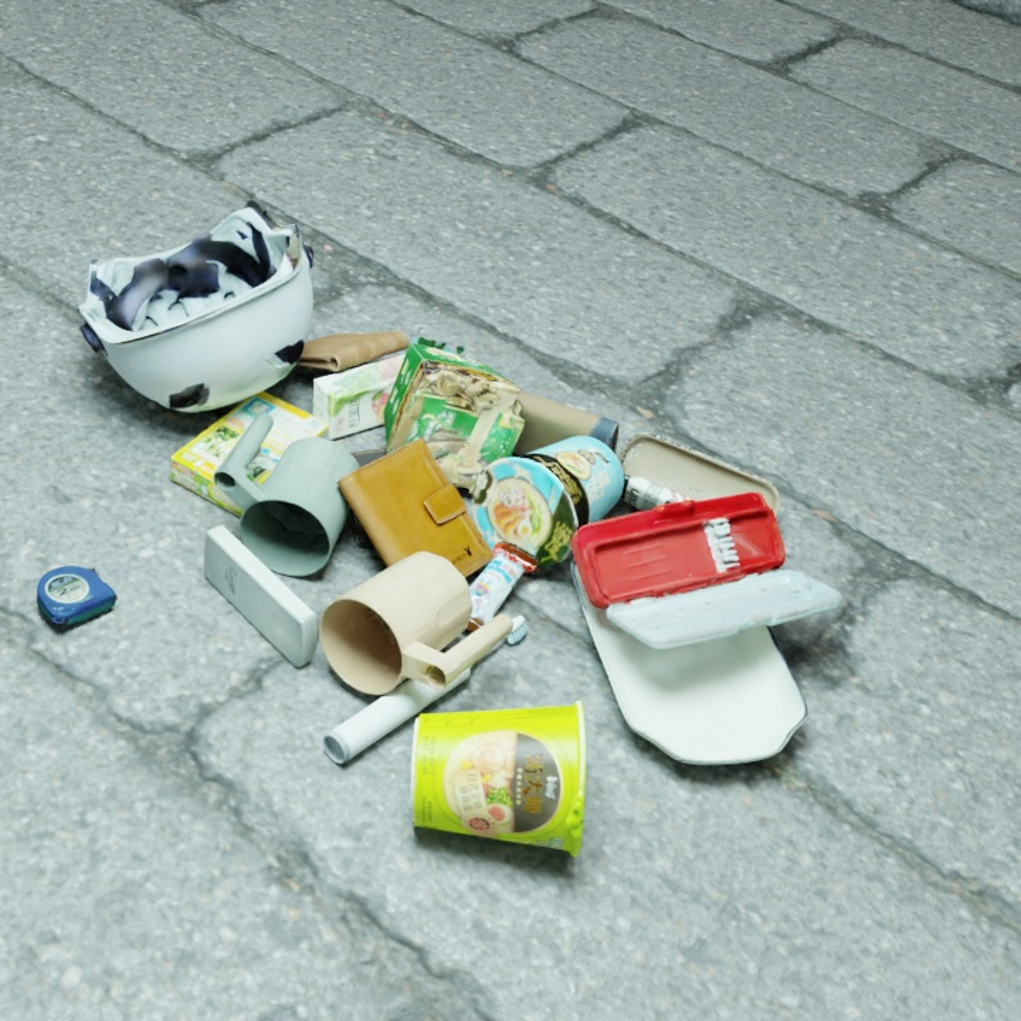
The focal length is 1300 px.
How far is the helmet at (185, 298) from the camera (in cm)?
125.8
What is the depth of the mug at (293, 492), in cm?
114.1
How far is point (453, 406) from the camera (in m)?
1.185
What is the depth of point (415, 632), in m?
0.998
